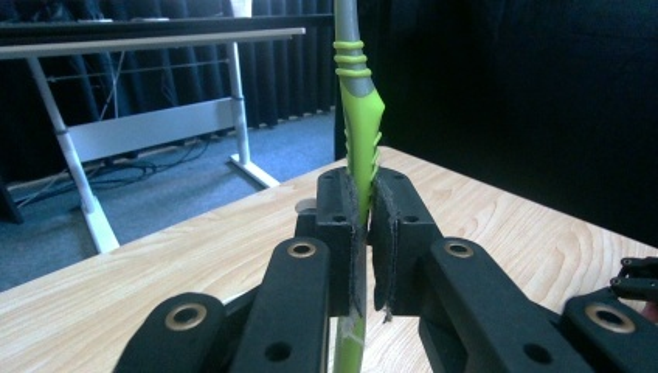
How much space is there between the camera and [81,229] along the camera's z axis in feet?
4.558

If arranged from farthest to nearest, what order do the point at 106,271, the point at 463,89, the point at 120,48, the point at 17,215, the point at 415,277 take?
the point at 17,215, the point at 463,89, the point at 120,48, the point at 106,271, the point at 415,277

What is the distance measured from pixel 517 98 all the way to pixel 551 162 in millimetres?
219

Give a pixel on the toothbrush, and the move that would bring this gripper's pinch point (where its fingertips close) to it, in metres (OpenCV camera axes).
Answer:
[359, 131], offset (-0.001, -0.023, -0.020)

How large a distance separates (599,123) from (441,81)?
487 millimetres

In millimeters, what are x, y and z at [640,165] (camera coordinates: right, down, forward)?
(806, -56, 866)

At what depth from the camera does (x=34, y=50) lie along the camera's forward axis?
780 mm

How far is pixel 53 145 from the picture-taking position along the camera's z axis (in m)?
1.626

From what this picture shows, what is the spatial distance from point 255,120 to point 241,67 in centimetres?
35.5

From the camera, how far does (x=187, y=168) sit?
1.820 meters

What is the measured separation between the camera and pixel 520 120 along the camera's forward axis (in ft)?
3.426

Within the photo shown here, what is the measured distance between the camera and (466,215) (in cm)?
45.4

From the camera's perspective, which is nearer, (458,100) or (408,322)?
(408,322)

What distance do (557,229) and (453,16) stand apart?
91.8cm

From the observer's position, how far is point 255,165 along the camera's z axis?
5.851 ft

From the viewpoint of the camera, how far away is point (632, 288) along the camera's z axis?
0.274 metres

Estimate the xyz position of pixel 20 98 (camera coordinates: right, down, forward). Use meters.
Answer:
(-1.364, -0.391, 1.482)

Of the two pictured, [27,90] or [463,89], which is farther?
[27,90]
